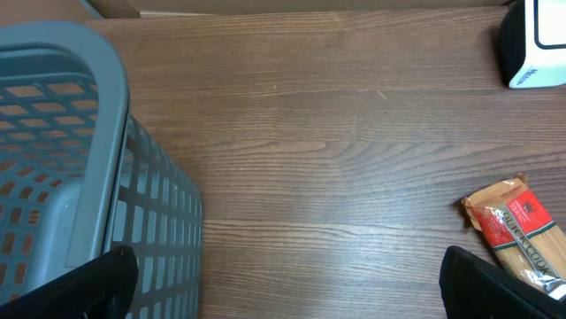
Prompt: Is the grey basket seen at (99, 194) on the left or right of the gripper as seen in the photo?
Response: Left.

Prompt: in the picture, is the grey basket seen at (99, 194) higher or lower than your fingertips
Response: Higher.

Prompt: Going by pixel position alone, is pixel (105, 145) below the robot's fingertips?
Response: No.

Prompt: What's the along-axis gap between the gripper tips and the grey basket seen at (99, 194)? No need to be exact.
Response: 0.05 metres.

